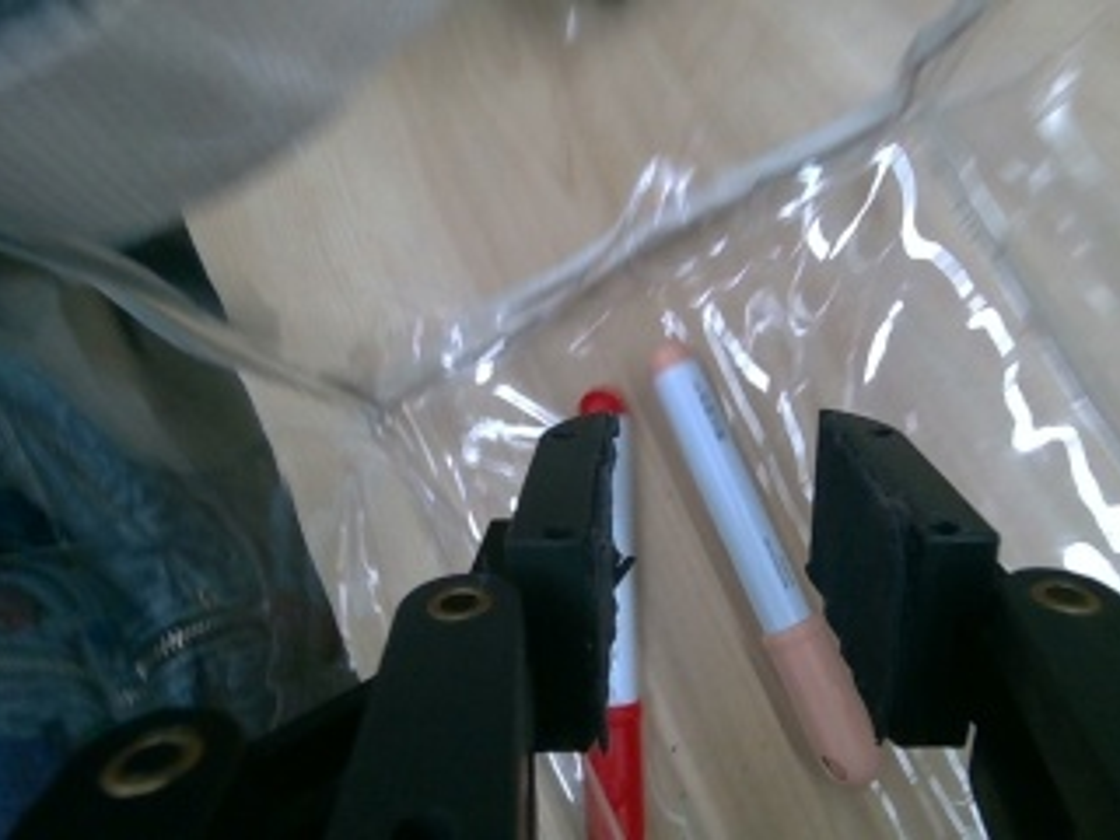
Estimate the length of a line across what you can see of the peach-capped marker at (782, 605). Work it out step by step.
Actual size ~ 13.6 cm
Endpoints: (668, 347), (861, 782)
Size in pixels = sqrt((861 - 668)**2 + (782 - 347)**2) = 476 px
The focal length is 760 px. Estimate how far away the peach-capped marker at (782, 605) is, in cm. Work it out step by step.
Depth = focal length * actual size / size in pixels = 760 * 13.6 / 476 = 21.7 cm
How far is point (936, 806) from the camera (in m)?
0.21
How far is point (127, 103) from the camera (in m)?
0.08
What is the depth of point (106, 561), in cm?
26.0
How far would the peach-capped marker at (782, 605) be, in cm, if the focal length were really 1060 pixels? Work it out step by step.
Depth = focal length * actual size / size in pixels = 1060 * 13.6 / 476 = 30.3 cm
